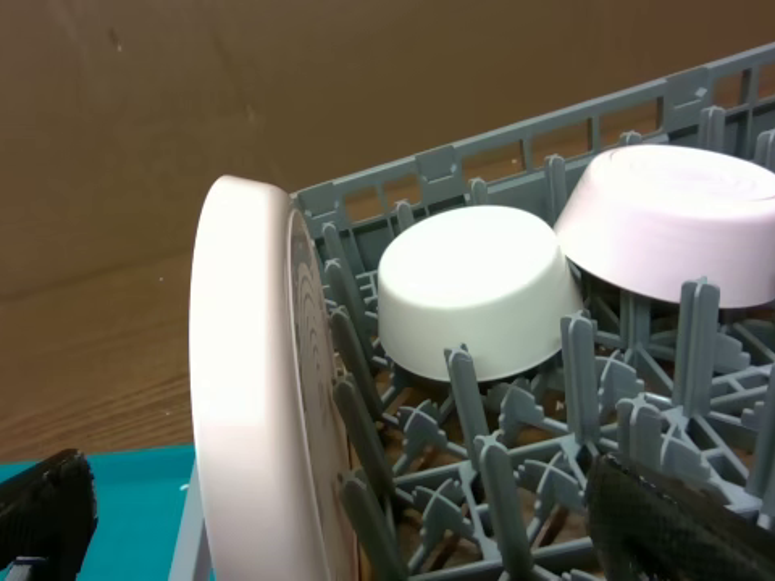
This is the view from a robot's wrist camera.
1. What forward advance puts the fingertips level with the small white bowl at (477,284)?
about 6.5 in
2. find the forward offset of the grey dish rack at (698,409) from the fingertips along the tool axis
about 5.2 in
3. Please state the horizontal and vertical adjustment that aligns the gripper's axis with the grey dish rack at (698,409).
6.7 in right, 3.4 in down
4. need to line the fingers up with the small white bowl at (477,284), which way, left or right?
right
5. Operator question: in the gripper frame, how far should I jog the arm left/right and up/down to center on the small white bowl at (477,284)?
2.6 in right, 1.4 in down
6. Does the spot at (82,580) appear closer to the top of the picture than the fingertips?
no
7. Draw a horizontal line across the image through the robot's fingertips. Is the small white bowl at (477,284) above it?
yes
